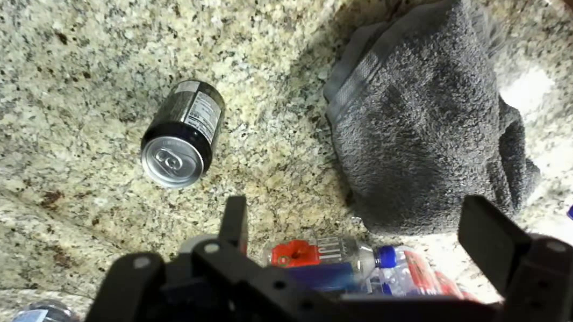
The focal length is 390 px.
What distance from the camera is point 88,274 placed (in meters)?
0.436

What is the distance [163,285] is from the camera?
4.19 inches

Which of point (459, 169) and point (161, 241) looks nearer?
point (459, 169)

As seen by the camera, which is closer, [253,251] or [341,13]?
[341,13]

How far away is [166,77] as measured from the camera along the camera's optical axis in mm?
431

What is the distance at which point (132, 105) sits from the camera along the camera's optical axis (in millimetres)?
448

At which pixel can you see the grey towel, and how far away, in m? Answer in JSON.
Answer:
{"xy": [419, 123], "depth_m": 0.375}

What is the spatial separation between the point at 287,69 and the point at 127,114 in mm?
192

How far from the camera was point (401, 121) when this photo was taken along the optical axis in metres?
0.378

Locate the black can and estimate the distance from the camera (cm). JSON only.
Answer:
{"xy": [181, 133], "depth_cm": 33.8}

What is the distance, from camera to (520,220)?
55.2 cm

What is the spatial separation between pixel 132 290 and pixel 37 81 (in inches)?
16.82

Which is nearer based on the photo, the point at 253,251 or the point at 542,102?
the point at 542,102

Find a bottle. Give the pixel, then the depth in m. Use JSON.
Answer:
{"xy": [312, 259], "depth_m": 0.507}

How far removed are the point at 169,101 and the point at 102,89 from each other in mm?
108

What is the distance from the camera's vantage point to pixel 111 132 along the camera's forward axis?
1.530 ft

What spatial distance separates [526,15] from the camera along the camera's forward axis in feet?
1.323

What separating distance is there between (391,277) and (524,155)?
237 millimetres

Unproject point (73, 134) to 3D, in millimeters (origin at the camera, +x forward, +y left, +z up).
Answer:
(467, 253, 32)

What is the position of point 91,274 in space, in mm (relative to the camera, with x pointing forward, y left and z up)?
(435, 218, -127)
